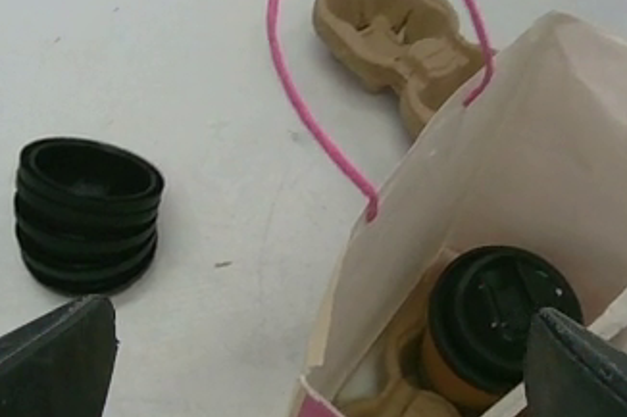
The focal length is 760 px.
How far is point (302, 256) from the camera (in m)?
0.554
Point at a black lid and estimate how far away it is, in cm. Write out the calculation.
Pixel: (489, 293)
Edges: (447, 362), (545, 261)
Size in the image = √((545 - 447)² + (362 - 261)²) = 141 px
Real size ≈ 8.2 cm
Distance from the camera = focal length × real size / size in the image = 760 × 8.2 / 141 = 44.2 cm
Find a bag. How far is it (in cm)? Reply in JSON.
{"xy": [591, 158], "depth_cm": 37.2}
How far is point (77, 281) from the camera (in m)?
0.473
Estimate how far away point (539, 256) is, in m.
0.438
